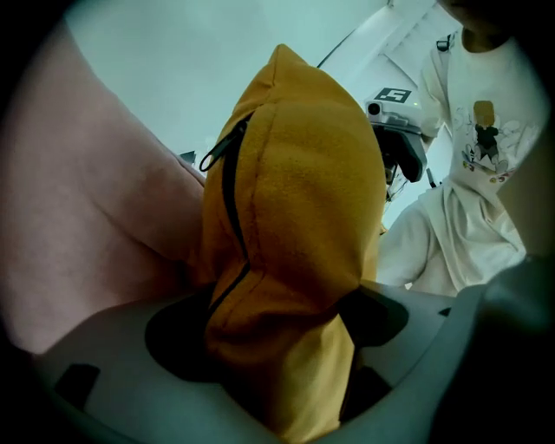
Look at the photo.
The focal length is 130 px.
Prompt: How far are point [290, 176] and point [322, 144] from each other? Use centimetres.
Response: 3.0 centimetres

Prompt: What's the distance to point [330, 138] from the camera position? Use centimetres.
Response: 7.1 centimetres

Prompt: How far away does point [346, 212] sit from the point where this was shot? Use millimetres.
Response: 72 millimetres

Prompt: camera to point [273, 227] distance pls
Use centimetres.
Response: 7.5 centimetres

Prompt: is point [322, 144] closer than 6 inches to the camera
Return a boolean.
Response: True

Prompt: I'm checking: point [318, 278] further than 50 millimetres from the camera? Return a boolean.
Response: True

